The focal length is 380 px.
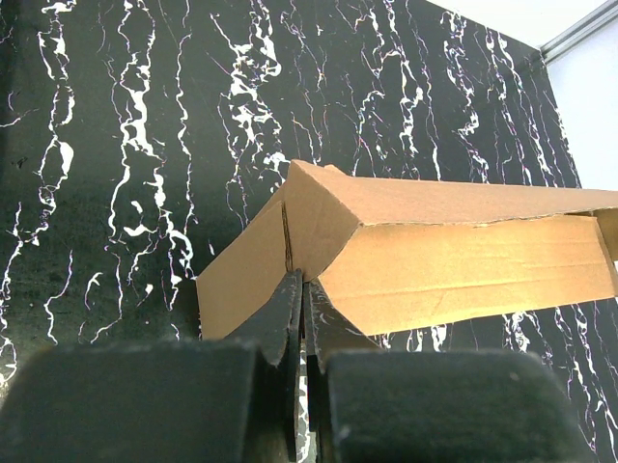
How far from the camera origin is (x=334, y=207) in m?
0.131

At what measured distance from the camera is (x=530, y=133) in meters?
0.619

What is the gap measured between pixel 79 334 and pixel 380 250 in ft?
0.714

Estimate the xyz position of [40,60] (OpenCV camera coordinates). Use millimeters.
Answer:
(-218, -141, 301)

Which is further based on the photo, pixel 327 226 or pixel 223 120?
pixel 223 120

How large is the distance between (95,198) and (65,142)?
5.0 centimetres

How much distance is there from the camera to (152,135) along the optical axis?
0.326 m

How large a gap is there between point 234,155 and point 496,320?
0.366m

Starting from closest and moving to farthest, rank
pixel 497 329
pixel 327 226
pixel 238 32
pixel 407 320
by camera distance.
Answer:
pixel 327 226 < pixel 407 320 < pixel 238 32 < pixel 497 329

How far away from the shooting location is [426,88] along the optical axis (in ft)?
1.716

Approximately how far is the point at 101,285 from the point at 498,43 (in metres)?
0.717

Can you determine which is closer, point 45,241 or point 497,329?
point 45,241

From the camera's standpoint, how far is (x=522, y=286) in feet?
0.829

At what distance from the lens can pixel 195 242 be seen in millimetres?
318

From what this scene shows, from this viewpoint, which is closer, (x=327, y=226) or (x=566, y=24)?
(x=327, y=226)

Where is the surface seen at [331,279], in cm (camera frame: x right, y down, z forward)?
(1.1, 2.3, 19.7)

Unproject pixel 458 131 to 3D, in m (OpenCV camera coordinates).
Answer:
(0.208, -0.146, 0.529)

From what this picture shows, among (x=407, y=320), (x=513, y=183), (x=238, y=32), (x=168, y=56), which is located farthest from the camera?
(x=513, y=183)

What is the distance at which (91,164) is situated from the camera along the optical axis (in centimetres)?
29.7

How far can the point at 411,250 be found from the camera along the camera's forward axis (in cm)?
22.0

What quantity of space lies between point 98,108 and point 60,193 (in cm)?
8.1

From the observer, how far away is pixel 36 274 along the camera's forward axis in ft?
0.857

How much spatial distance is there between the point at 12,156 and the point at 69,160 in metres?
0.035
